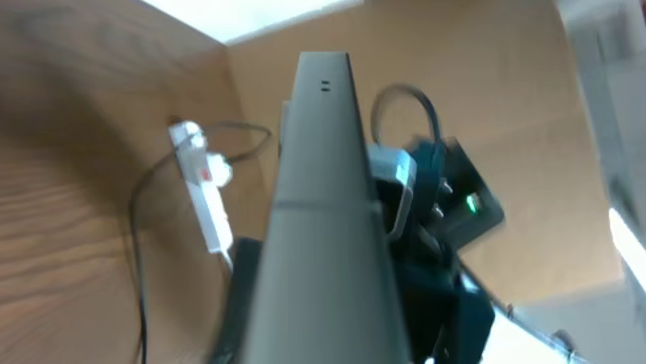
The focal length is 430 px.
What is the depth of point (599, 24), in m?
3.09
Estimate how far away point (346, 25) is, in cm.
103.4
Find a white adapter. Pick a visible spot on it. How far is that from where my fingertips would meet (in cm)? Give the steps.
Where the fingertips would meet: pixel (321, 315), depth ≈ 9.5 cm
White adapter: pixel (205, 168), depth ≈ 64.9 cm
Ahead = object depth - fingertip depth = 64.9 - 9.5 = 55.4 cm
Right of the fingertips ≈ -18.0 cm
Down from the fingertips ≈ -2.6 cm
Distance = sqrt(ahead^2 + right^2 + down^2) = sqrt(55.4^2 + (-18.0)^2 + (-2.6)^2) = 58.3 cm
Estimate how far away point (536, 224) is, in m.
1.03
